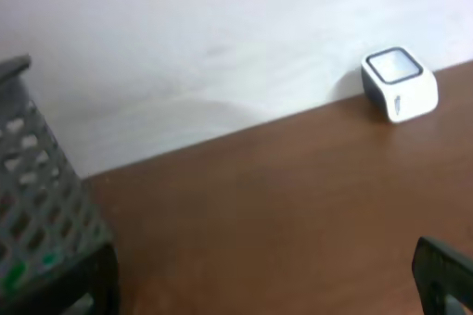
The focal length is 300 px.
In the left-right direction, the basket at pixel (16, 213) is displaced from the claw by 23 centimetres left.
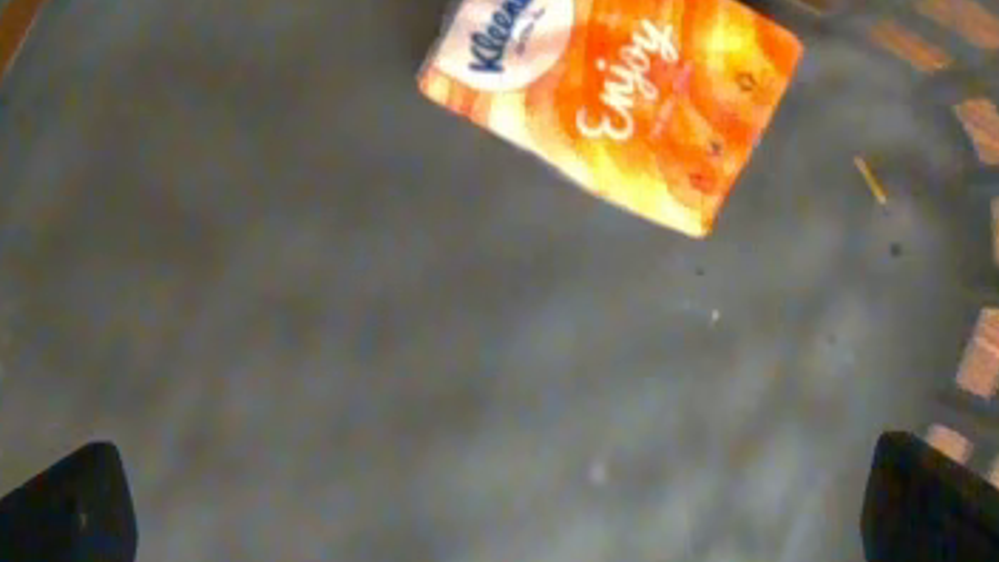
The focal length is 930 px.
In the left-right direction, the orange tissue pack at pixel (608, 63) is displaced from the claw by 3 centimetres right.
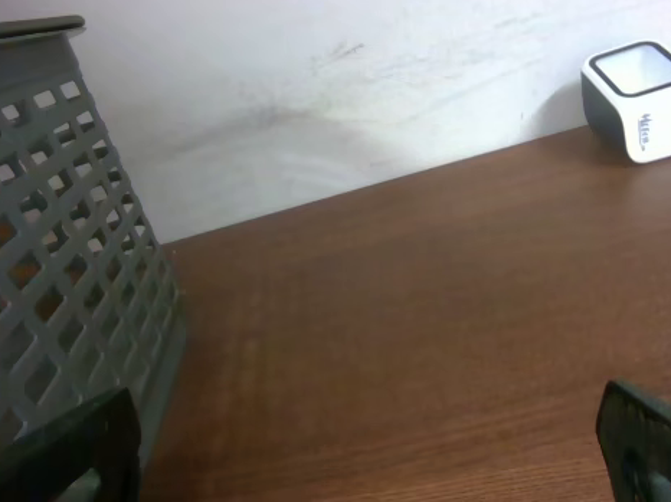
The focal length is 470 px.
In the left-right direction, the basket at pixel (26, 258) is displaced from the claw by 20 centimetres left.
